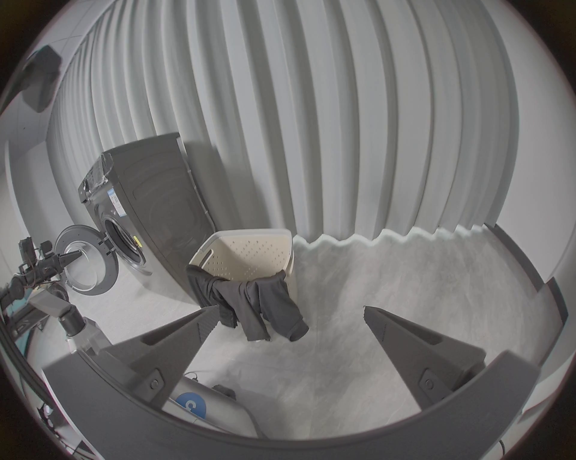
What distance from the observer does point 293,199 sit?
93.8 centimetres

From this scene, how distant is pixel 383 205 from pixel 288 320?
798mm

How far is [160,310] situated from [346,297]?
3.617ft

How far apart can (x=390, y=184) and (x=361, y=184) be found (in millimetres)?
179

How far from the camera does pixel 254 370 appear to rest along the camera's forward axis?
48.0 centimetres

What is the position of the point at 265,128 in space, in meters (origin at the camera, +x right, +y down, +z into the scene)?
(-0.113, -0.493, 0.672)

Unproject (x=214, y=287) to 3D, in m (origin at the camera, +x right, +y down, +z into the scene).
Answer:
(-0.243, 0.192, 0.471)

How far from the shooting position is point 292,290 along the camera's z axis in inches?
23.58

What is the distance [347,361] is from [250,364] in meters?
0.381

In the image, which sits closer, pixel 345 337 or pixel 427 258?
pixel 345 337

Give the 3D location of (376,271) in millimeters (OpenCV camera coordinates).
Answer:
(483, 230, 777)

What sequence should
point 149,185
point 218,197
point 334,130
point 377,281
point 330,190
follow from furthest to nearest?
point 218,197, point 330,190, point 377,281, point 334,130, point 149,185

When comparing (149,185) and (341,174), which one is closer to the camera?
(149,185)

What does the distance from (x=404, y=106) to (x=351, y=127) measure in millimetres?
330

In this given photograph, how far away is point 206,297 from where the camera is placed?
478 millimetres

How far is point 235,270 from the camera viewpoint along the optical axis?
2.595ft

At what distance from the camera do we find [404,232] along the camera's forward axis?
901mm

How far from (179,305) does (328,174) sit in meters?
1.162

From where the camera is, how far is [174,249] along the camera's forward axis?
2.031 feet

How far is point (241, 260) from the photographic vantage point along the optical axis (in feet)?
2.528

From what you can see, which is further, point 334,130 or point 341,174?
point 341,174

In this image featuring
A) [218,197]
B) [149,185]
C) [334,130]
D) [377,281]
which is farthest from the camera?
[218,197]

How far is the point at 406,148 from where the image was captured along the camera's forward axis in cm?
65.6
